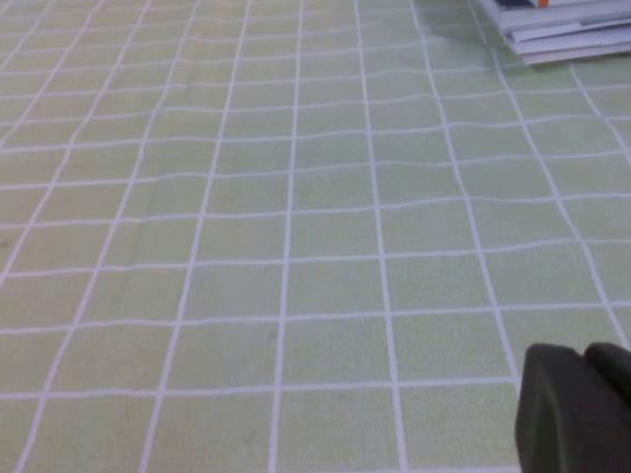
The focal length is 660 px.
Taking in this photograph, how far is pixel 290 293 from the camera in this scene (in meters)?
0.313

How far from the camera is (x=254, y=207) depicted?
1.210ft

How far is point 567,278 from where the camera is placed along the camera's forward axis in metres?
0.293

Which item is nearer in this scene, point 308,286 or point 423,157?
point 308,286

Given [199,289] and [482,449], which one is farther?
[199,289]

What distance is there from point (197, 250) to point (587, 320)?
7.56 inches

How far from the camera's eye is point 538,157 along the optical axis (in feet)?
1.195

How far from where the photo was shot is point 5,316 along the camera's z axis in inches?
13.08

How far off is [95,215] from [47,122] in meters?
0.132

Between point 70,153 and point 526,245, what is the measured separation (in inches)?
11.67

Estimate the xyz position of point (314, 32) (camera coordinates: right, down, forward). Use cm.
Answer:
(-0.1, -16.3, 53.4)

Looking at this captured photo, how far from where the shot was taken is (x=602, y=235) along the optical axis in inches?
12.18

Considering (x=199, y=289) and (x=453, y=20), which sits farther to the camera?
(x=453, y=20)

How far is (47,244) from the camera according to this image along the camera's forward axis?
14.64 inches

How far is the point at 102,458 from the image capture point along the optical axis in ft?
0.851

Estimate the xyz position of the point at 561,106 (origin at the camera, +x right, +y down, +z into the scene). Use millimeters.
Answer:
(148, -78, 400)

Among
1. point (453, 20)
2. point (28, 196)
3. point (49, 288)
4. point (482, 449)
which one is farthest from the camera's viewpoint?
point (453, 20)

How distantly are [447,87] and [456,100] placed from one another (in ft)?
0.060

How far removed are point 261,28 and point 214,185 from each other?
0.216 metres

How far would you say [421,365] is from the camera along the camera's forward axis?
0.881ft

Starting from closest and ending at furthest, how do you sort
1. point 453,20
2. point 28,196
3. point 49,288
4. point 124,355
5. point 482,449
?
1. point 482,449
2. point 124,355
3. point 49,288
4. point 28,196
5. point 453,20

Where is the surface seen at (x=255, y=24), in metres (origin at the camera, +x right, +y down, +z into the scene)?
(-0.050, -0.177, 0.563)

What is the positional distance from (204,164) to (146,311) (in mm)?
121
